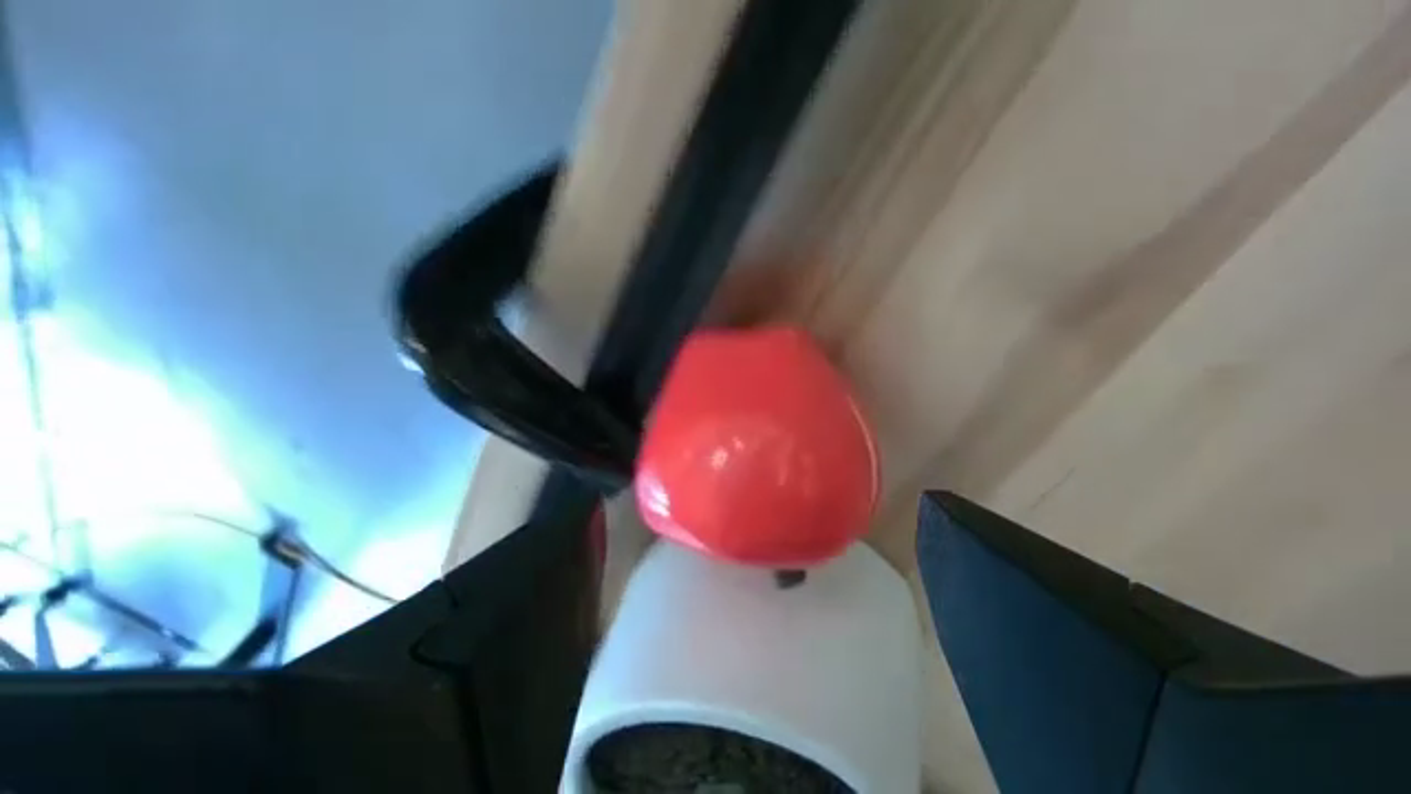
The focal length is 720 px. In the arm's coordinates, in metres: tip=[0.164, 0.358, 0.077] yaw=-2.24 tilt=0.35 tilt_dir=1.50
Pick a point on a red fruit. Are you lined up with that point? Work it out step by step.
Red fruit: at (757, 448)
Where the gripper would land: (851, 308)
Offset right in the image ≈ -0.013 m
Offset up in the image ≈ -0.016 m
Image right, in the arm's axes = (cos(yaw), sin(yaw)) = (cos(-2.24), sin(-2.24)) = (-0.620, -0.784)
Image up, in the arm's axes = (-sin(yaw), cos(yaw)) = (0.784, -0.620)
Move = offset right * image right + offset up * image up = -0.013 * (-0.620, -0.784) + (-0.016) * (0.784, -0.620) = (-0.004, 0.020) m
New position = tip + move = (0.164, 0.358) + (-0.004, 0.020) = (0.160, 0.378) m
Length of the move = sqrt((-0.004)^2 + 0.020^2) = 0.02040 m
Lined up (within 0.02 m)? 0.02040 >= 0.02, so no
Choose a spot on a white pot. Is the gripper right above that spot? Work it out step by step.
White pot: at (739, 676)
Where the gripper would land: (851, 308)
Offset right in the image ≈ -0.012 m
Offset up in the image ≈ -0.071 m
Image right, in the arm's axes = (cos(yaw), sin(yaw)) = (cos(-2.24), sin(-2.24)) = (-0.620, -0.784)
Image up, in the arm's axes = (-sin(yaw), cos(yaw)) = (0.784, -0.620)
Move = offset right * image right + offset up * image up = -0.012 * (-0.620, -0.784) + (-0.071) * (0.784, -0.620) = (-0.048, 0.053) m
New position = tip + move = (0.164, 0.358) + (-0.048, 0.053) = (0.116, 0.411) m
Length of the move = sqrt((-0.048)^2 + 0.053^2) = 0.072 m
Lined up (within 0.02 m)? 0.072 >= 0.02, so no
